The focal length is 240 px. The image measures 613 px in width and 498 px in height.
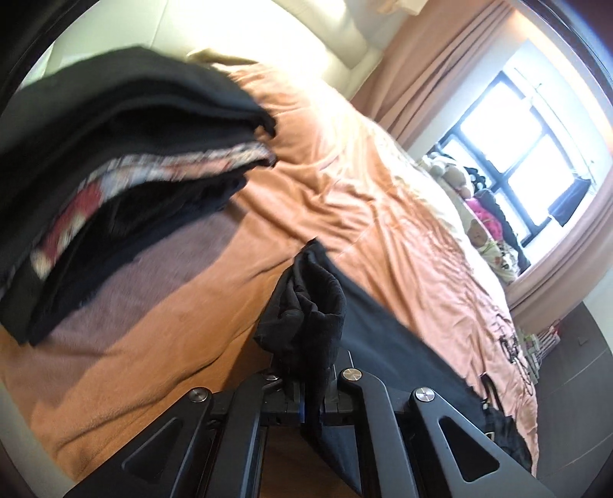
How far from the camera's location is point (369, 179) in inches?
27.55

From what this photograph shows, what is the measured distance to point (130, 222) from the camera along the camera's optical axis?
0.323ft

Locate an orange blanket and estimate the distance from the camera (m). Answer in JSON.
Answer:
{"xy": [345, 184], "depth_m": 0.486}

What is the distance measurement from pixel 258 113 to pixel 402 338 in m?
0.308

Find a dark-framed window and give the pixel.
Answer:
[525,153]

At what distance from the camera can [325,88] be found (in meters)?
0.598

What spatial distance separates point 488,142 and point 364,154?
2092 mm

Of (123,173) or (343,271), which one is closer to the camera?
(123,173)

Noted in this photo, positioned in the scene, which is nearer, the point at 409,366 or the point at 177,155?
the point at 177,155

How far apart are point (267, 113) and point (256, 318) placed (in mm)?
182

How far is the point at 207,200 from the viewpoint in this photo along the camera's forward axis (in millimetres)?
221

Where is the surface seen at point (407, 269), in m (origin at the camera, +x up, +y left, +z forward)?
(-0.007, -0.202, 0.448)

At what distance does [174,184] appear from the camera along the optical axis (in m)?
0.106

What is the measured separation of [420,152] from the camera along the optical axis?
4.446 feet

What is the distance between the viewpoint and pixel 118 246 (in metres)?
0.127

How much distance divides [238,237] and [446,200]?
1.223 meters

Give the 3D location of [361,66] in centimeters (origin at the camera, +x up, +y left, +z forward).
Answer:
(126.8, -34.2, 107.1)

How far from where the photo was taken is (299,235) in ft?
1.040
